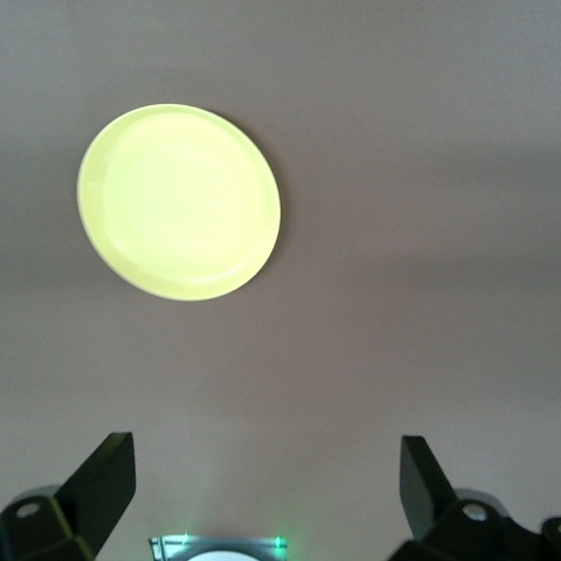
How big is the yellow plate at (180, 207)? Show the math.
Real size ~ 18.8 cm
Edges: (105, 128), (252, 275)
Size in the image = sqrt((252 - 105)**2 + (275 - 128)**2) = 208 px
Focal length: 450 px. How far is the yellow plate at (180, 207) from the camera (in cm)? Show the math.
Distance = focal length * real size / size in the image = 450 * 18.8 / 208 = 40.7 cm
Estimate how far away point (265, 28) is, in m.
0.370
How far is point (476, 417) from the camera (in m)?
0.544
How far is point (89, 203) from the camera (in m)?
0.425
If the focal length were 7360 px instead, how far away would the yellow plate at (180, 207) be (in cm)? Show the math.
Distance = focal length * real size / size in the image = 7360 * 18.8 / 208 = 665.2 cm
